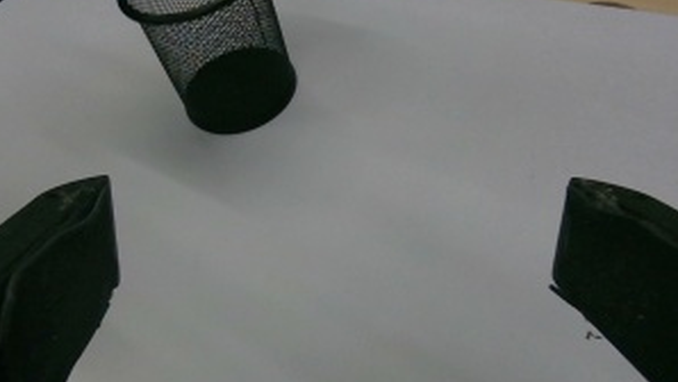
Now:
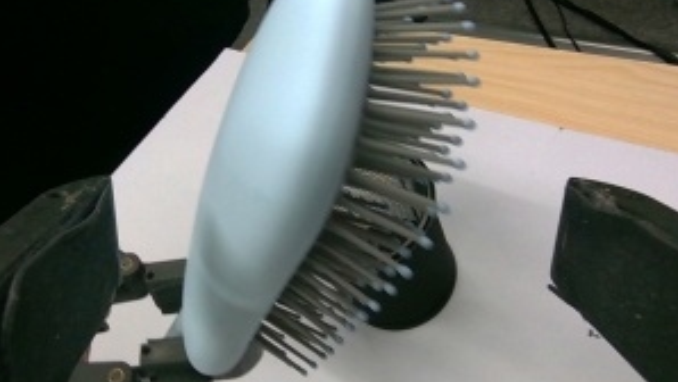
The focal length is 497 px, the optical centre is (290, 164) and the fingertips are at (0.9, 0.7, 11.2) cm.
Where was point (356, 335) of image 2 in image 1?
[182, 131]
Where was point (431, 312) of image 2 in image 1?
[263, 116]
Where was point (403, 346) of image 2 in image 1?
[233, 146]
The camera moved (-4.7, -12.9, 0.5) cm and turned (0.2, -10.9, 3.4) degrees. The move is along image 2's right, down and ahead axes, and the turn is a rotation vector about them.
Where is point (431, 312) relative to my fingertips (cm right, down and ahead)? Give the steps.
Match in image 1: (263, 116)
Lens distortion: small
With the camera's turn undone = (263, 116) rotated by (-0.2, 10.9, -3.4) degrees = (355, 116)
Disparity in y = 116 − 312 = -196 px
Pixels from centre = 116 − 164 = -48 px
Depth = (focal length × move down − pixels from centre × move ahead) / disparity = (497 × (-12.9) − (-48) × 0.5) / (-196) = (-6411.3 − (-24)) / (-196) = -6387.3 / (-196) = 32.6 cm
Right of the camera = (x − centre x) × depth / focal length = (431 − 290) × 32.6 / 497 = 9.2 cm
Down from the camera = (y − centre y) × depth / focal length = (312 − 164) × 32.6 / 497 = 9.7 cm
From the fingertips = (right, down, depth) − fingertips = (9.2, 9.7, 32.6) − (0.9, 0.7, 11.2) = (8.3, 9.0, 21.4) cm
Between the fingers? no
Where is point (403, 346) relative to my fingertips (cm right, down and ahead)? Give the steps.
Match in image 1: (233, 146)
Lens distortion: small
With the camera's turn undone = (233, 146) rotated by (-0.2, 10.9, -3.4) degrees = (327, 148)
Disparity in y = 148 − 346 = -198 px
Pixels from centre = 148 − 164 = -16 px
Depth = (focal length × move down − pixels from centre × move ahead) / disparity = (497 × (-12.9) − (-16) × 0.5) / (-198) = (-6411.3 − (-8)) / (-198) = -6403.3 / (-198) = 32.3 cm
Right of the camera = (x − centre x) × depth / focal length = (403 − 290) × 32.3 / 497 = 7.3 cm
Down from the camera = (y − centre y) × depth / focal length = (346 − 164) × 32.3 / 497 = 11.8 cm
From the fingertips = (right, down, depth) − fingertips = (7.3, 11.8, 32.3) − (0.9, 0.7, 11.2) = (6.4, 11.1, 21.1) cm
Between the fingers? no
